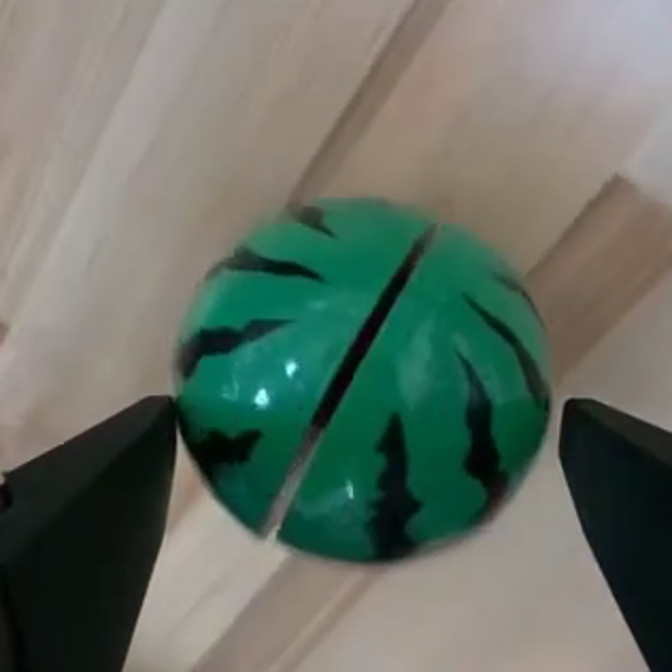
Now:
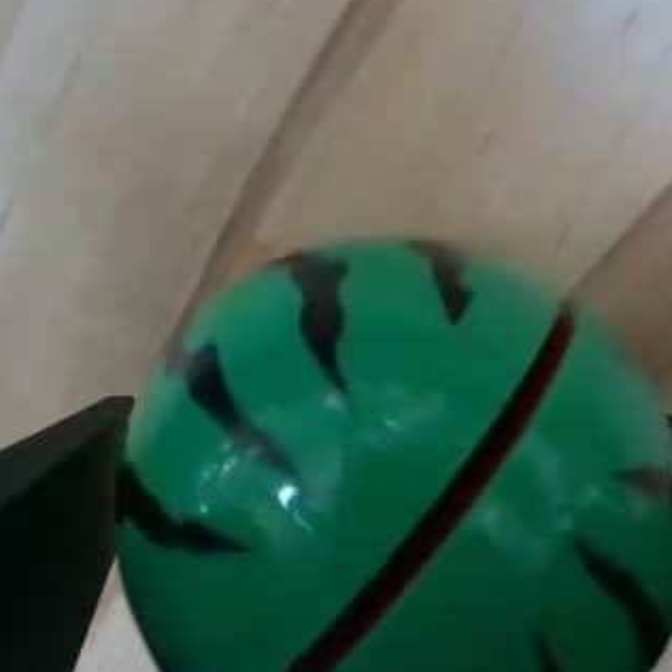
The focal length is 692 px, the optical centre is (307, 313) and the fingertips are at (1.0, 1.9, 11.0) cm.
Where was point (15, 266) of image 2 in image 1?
[103, 285]
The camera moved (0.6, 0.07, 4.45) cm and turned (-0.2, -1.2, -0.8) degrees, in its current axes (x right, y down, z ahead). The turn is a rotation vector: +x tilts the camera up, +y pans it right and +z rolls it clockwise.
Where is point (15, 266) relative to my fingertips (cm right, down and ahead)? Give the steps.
Match in image 1: (103, 285)
Lens distortion: small
Corrected for the turn = (103, 285) rotated by (0.2, 1.2, 0.8) degrees = (119, 280)
Shift in x = 119 - 15 = 104 px
Pixels from centre = 119 - 307 = -188 px
Depth = (focal length · move right - pixels from centre · move ahead) / shift = (692 · 0.6 - (-188) · 4.45) / 104 = (415.2 - (-836.6)) / 104 = 1251.8 / 104 = 12.0 cm
Right of the camera = (x - centre x) · depth / focal length = (15 - 307) · 12.0 / 692 = -5.1 cm
Down from the camera = (y - centre y) · depth / focal length = (266 - 313) · 12.0 / 692 = -0.8 cm
From the fingertips = (right, down, depth) - fingertips = (-5.1, -0.8, 12.0) - (1.0, 1.9, 11.0) = (-6.1, -2.7, 1.0) cm
Between the fingers? no
